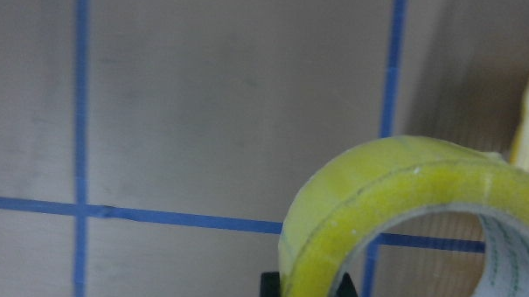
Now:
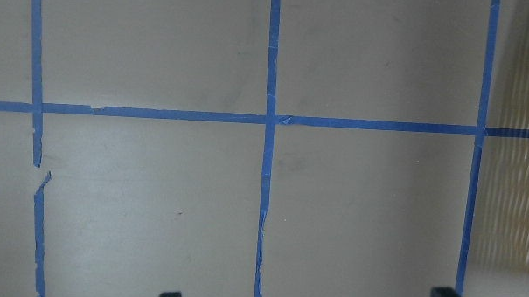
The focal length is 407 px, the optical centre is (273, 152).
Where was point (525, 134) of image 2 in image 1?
[437, 245]
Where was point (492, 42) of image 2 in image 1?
[390, 118]
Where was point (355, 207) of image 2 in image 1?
out of view
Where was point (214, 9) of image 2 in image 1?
[1, 62]
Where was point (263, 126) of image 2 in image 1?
[72, 218]
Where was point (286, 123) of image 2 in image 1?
[103, 216]
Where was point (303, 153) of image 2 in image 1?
[127, 255]
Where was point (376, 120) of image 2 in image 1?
[226, 217]
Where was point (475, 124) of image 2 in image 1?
hidden
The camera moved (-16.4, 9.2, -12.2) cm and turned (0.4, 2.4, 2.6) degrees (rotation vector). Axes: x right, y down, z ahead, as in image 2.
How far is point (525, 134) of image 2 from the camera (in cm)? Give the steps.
In image 1: (437, 245)
Lens distortion: small
Corrected for the turn = (437, 245) rotated by (-0.4, -2.4, -2.6) degrees = (422, 239)
Shift in y = 239 - 134 = 105 px
Pixels from centre = 239 - 152 = 87 px
Depth = (focal length × move down - pixels from centre × move ahead) / shift = (407 × 9.2 - 87 × (-12.2)) / 105 = (3744.4 - (-1061.4)) / 105 = 4805.8 / 105 = 45.8 cm
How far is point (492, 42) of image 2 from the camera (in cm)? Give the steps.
In image 1: (390, 118)
Lens distortion: small
Corrected for the turn = (390, 118) rotated by (-0.4, -2.4, -2.6) degrees = (370, 116)
Shift in x = 370 - 492 = -122 px
Pixels from centre = 370 - 273 = 97 px
Depth = (focal length × move right - pixels from centre × move ahead) / shift = (407 × (-16.4) - 97 × (-12.2)) / (-122) = (-6674.8 - (-1183.4)) / (-122) = -5491.4 / (-122) = 45.0 cm
